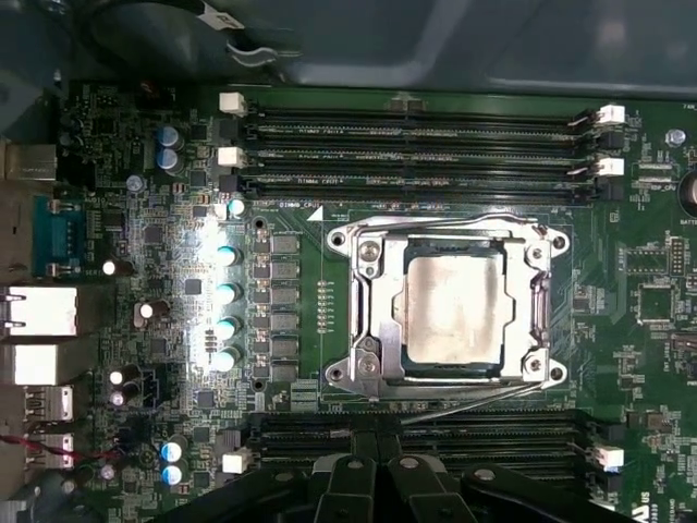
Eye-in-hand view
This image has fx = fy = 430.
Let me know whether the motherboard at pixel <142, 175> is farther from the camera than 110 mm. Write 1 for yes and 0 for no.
1
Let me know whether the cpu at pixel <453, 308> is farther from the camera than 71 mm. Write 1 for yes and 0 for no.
1
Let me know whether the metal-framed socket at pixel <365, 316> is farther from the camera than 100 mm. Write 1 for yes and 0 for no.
1
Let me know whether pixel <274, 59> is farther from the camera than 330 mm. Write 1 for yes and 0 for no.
0
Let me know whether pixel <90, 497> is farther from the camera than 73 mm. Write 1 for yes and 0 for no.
1
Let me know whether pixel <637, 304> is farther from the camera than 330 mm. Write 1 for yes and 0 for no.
0
